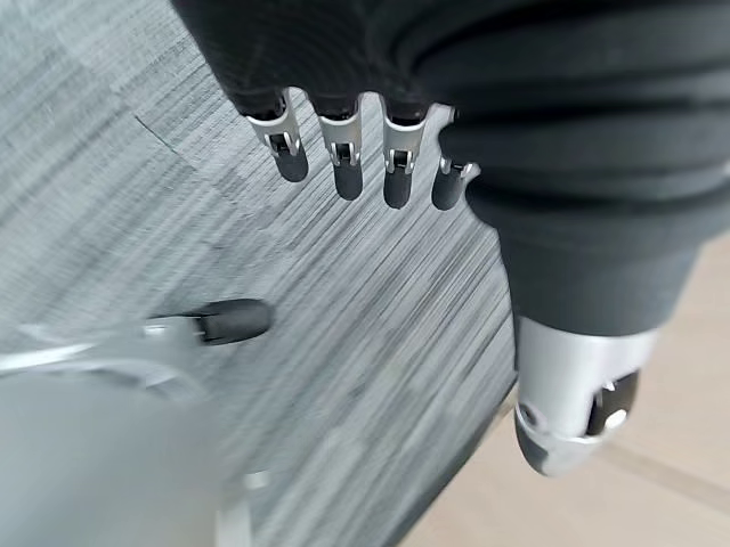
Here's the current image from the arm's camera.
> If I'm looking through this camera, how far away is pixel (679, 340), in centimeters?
It's roughly 48.3 cm from the lens.
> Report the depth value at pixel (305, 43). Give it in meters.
Roughly 0.066 m from the viewpoint.
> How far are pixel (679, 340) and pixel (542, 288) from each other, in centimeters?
Somewhere around 57.6 cm.
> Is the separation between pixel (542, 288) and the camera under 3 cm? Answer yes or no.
No
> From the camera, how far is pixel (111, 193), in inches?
Around 18.8 in.
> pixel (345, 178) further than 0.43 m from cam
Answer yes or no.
No
